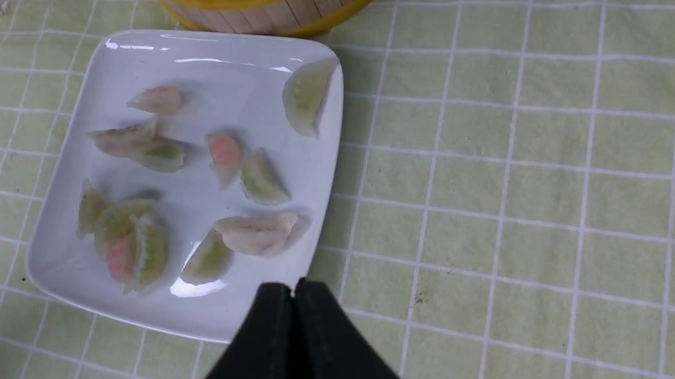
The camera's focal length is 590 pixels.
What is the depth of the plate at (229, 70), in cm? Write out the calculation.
Physical size ≈ 23.7 cm
Opposite edges: (150, 328), (231, 34)
Size in the image = √((231 − 150)² + (328 − 34)²) = 305 px
Depth = focal length × physical size ÷ size in the image = 590 × 23.7 ÷ 305 = 45.8 cm
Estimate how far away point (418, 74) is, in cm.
43.9
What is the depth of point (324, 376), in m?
0.081
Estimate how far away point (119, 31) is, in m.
0.548
